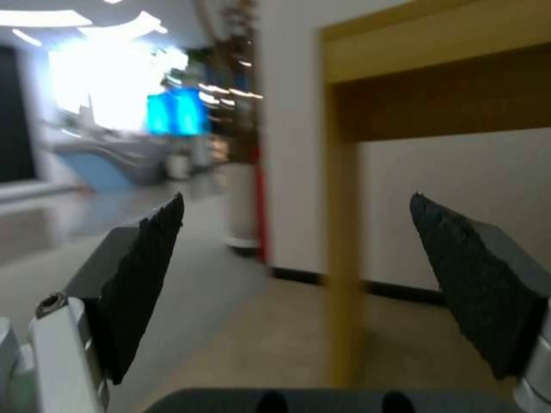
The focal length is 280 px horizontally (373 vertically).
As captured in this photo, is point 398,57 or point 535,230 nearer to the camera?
point 398,57

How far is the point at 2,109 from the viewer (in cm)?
458.3

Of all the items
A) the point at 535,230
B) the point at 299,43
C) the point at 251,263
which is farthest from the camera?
the point at 251,263

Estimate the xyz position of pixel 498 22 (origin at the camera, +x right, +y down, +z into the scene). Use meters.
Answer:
(0.404, -0.250, 0.504)

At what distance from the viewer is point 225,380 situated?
87.2 centimetres

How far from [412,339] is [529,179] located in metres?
0.605

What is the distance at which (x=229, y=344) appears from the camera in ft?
3.371

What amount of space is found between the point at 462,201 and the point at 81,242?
2.492 meters

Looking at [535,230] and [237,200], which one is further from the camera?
[237,200]

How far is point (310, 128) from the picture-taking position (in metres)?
1.312

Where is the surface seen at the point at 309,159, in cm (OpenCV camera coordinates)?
(15.7, -16.5, 133.7)

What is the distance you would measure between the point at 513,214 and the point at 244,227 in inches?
52.21

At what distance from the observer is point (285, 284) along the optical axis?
1.394 m

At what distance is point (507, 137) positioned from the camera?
3.302 ft

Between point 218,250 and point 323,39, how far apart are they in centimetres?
142.4

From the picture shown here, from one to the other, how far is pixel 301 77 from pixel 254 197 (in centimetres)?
61.7

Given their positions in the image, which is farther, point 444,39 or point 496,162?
point 496,162

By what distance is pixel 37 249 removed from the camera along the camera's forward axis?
2.041 m

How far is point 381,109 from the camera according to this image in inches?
33.69

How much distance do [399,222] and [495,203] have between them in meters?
0.342

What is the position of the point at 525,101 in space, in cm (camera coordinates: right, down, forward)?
(62.2, -19.4, 69.1)

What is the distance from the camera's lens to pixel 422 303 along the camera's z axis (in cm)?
116.5

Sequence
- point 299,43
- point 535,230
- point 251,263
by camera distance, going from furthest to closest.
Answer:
point 251,263 → point 299,43 → point 535,230
